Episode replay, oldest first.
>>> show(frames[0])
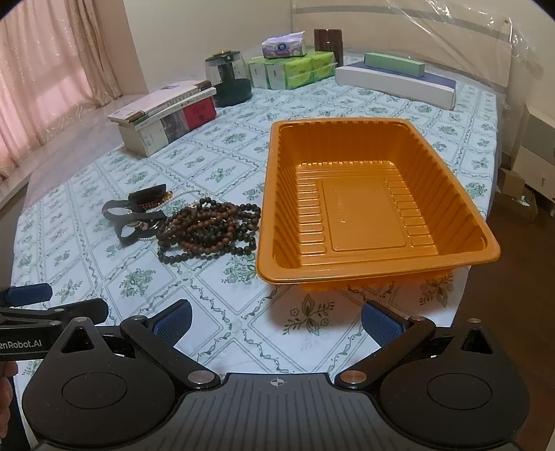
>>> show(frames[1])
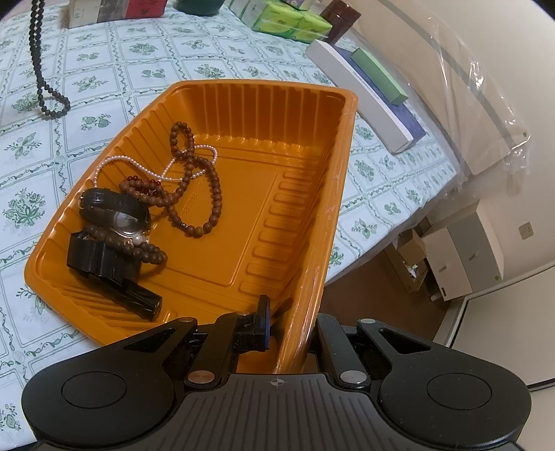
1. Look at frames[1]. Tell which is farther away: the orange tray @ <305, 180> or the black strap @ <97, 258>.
the orange tray
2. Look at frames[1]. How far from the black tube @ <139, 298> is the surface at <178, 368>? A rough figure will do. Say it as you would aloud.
twelve centimetres
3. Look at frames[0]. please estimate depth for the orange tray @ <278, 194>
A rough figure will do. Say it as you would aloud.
twenty-five centimetres
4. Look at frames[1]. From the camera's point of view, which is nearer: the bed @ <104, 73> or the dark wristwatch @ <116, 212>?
the dark wristwatch
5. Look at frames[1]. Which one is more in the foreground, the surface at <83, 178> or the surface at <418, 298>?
the surface at <83, 178>
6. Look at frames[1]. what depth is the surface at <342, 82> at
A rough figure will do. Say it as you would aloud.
fifty-two centimetres
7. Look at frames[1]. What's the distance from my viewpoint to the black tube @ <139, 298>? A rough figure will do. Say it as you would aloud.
sixteen centimetres
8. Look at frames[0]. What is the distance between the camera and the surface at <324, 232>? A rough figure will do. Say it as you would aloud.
twenty-eight centimetres
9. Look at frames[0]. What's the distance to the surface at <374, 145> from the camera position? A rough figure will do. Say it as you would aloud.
thirty-five centimetres
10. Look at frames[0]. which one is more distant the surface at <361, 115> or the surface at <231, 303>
the surface at <361, 115>
